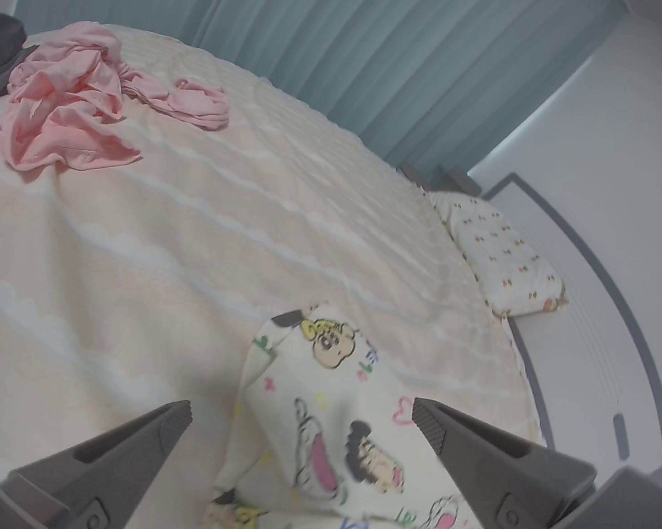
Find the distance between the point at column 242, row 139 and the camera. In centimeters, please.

31.3 cm

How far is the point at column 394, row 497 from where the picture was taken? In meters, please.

0.120 m

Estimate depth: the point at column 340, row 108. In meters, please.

1.115 m

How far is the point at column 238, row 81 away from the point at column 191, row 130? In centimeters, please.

45.9 cm

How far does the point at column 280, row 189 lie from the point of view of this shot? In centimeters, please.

28.0 cm

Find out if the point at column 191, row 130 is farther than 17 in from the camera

nope

